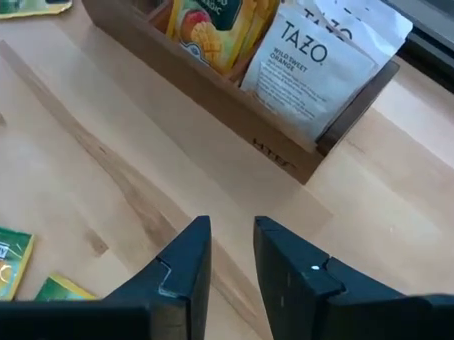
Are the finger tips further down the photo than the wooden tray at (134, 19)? Yes.
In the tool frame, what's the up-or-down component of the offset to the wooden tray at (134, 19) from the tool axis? For the arm to point straight at the wooden tray at (134, 19), its up/down shift in the gripper's own frame is 82 millimeters up.
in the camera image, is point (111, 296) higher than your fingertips No.
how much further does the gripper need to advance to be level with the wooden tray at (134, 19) The gripper's remaining advance to be level with the wooden tray at (134, 19) is 169 millimeters.
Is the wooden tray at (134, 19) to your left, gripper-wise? yes
